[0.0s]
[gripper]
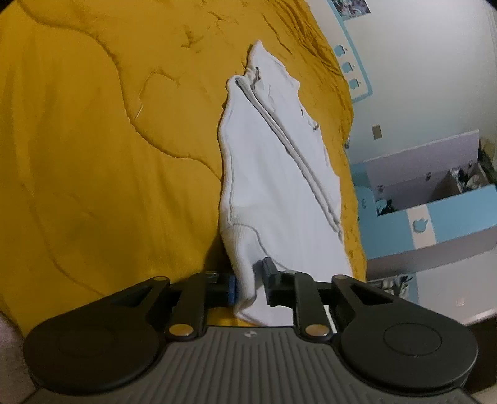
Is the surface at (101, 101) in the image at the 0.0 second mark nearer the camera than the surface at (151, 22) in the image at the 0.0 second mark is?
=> yes
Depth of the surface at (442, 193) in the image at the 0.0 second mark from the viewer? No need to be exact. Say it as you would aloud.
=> six feet
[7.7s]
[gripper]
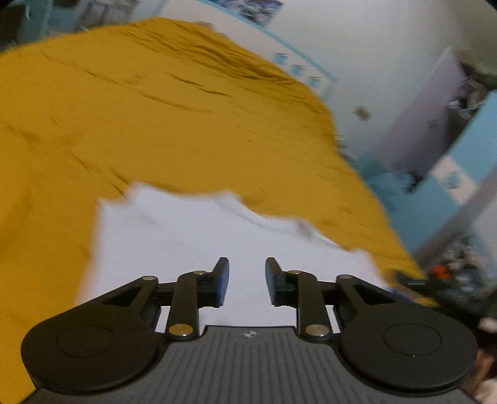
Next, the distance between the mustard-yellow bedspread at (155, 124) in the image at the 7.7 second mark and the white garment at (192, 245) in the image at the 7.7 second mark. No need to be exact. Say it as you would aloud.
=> one foot
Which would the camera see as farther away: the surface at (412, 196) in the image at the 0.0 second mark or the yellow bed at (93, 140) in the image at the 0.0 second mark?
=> the surface at (412, 196) in the image at the 0.0 second mark
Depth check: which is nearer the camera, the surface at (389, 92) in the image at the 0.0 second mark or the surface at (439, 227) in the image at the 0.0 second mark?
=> the surface at (439, 227) in the image at the 0.0 second mark
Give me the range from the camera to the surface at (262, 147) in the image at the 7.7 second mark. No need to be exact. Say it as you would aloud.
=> two feet
